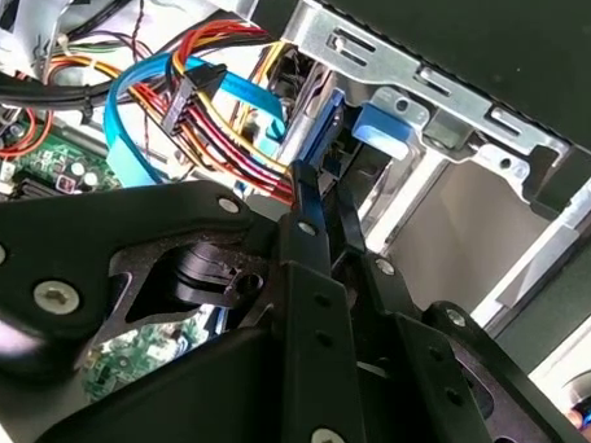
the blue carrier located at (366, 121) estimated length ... 1.7 cm.
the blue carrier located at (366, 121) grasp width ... 1.1 cm.
